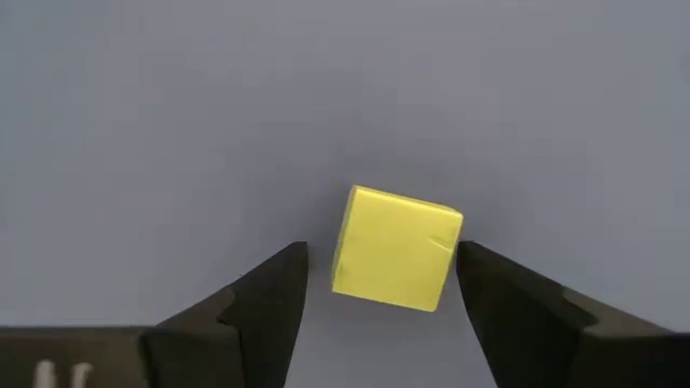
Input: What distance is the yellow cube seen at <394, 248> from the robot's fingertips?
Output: Around 2.1 cm to the yellow cube seen at <394, 248>.
